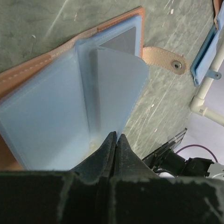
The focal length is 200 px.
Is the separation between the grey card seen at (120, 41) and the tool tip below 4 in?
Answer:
yep
